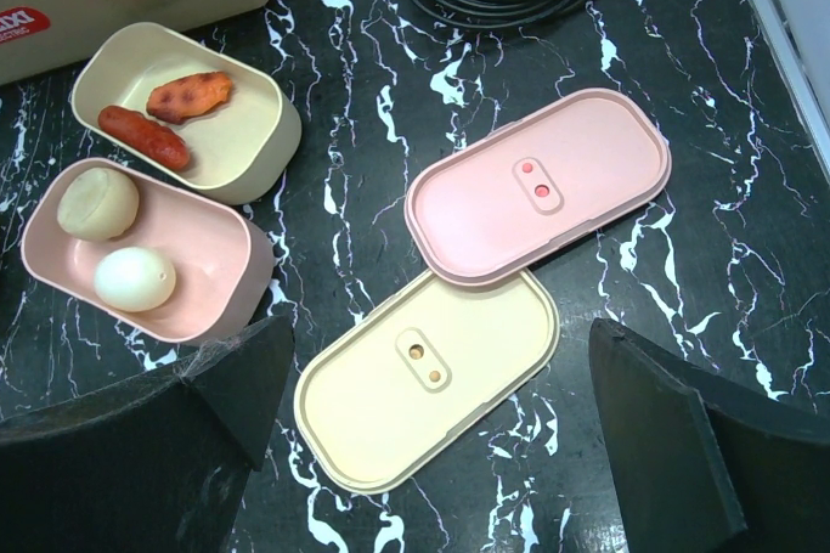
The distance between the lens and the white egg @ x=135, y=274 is 0.366 metres.
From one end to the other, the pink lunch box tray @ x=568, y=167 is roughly 0.187 metres.
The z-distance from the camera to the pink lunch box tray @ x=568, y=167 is 0.375 metres.
